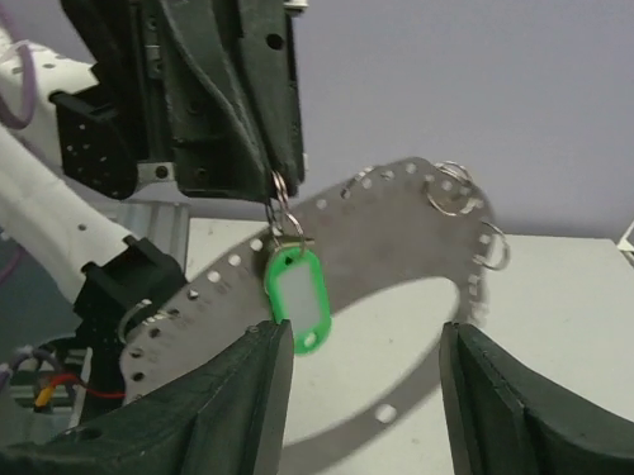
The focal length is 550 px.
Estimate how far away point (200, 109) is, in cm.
23.6
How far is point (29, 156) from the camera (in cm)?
46.3
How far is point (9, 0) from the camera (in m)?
0.564
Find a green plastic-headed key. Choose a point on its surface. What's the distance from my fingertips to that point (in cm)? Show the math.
Where the fingertips would meet: pixel (365, 334), depth ≈ 14.9 cm
Green plastic-headed key: pixel (298, 295), depth ≈ 20.2 cm
Forward = object depth - fingertip depth = 20.2 - 14.9 = 5.3 cm
Right of the fingertips ≈ -2.6 cm
Down from the fingertips ≈ -0.7 cm
Total distance = √(forward² + right² + down²) = √(5.3² + (-2.6)² + (-0.7)²) = 5.9 cm
